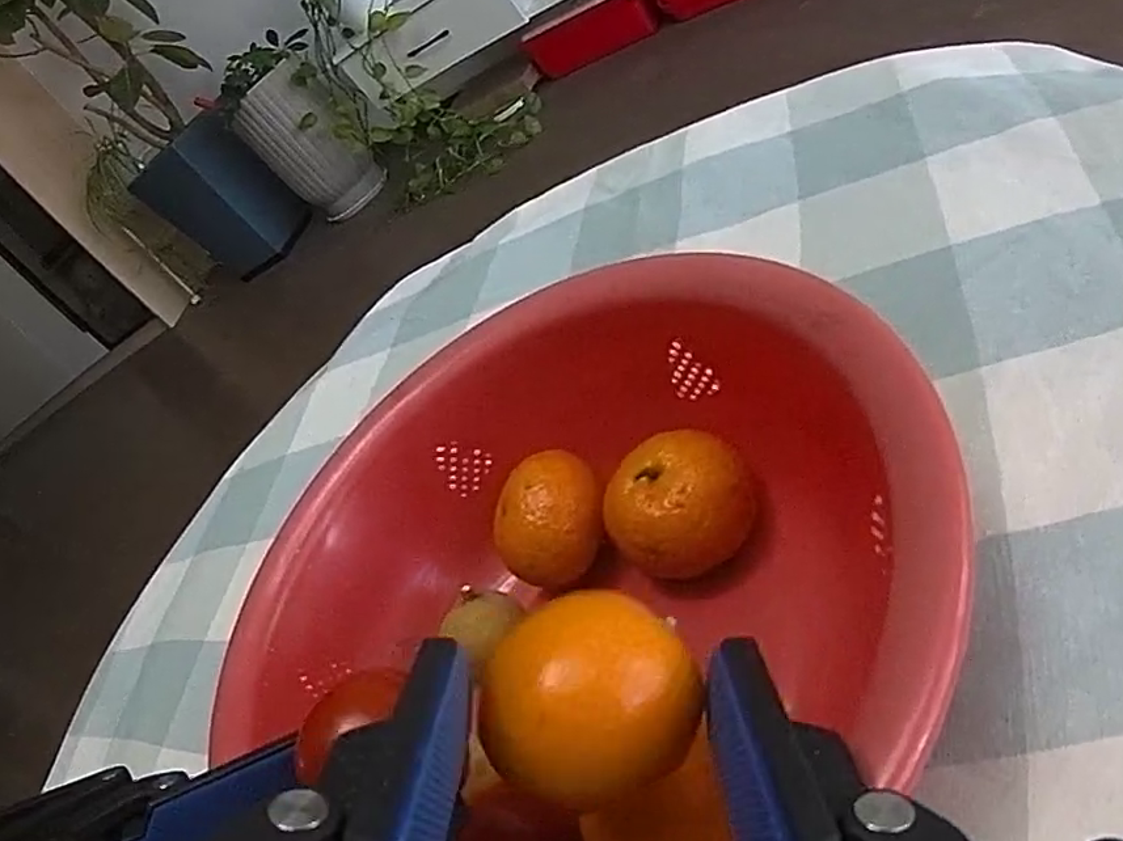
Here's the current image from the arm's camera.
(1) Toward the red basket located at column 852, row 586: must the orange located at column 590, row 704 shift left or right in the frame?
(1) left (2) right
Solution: (2)
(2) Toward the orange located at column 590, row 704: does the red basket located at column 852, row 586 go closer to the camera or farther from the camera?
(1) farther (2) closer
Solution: (2)
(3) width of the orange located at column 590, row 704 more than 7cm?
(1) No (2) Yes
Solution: (1)
